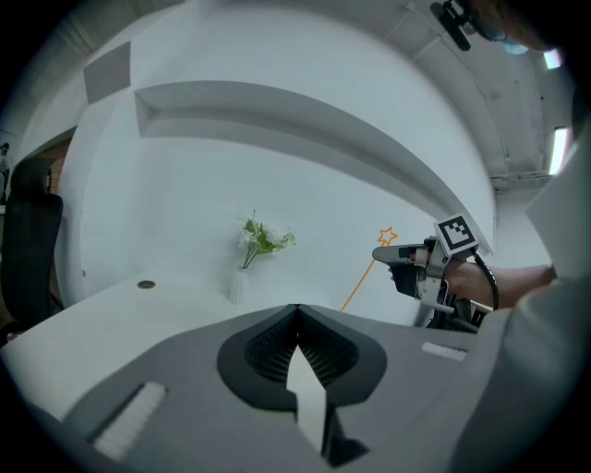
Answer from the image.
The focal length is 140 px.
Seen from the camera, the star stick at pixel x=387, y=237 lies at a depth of 62.2 cm.
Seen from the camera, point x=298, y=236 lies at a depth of 51.8 cm.
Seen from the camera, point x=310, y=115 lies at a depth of 41.3 cm.
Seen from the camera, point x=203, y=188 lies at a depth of 42.3 cm.
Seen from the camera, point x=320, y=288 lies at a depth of 56.0 cm.
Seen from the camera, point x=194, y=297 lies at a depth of 37.3 cm.
